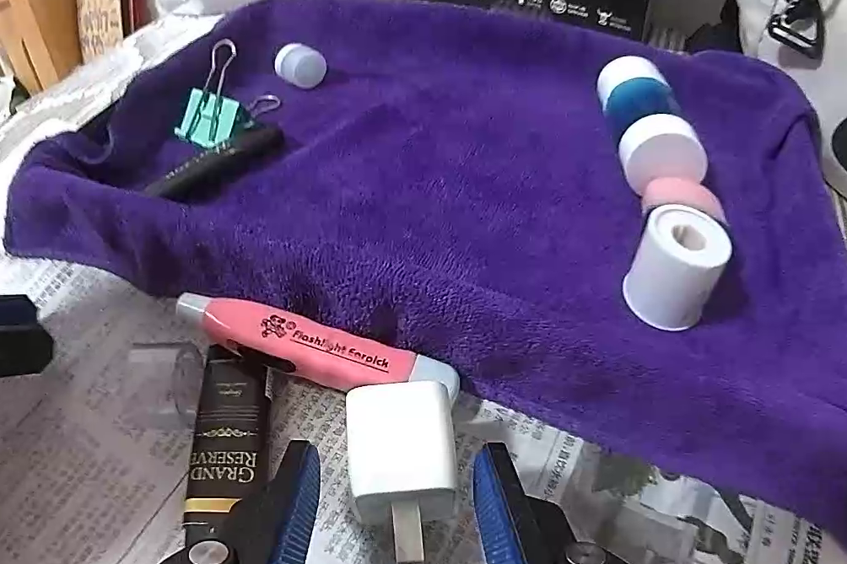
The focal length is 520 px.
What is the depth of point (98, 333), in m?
0.176
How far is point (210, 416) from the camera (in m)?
0.141
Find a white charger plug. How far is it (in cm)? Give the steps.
Location: (402, 455)
Edges: (348, 477), (456, 470)
Apparent size = √((456 - 348)² + (477 - 470)²) = 108 px
True size ≈ 2.5 cm
Depth = focal length · true size / apparent size = 520 · 2.5 / 108 = 12.0 cm
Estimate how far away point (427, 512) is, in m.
0.118
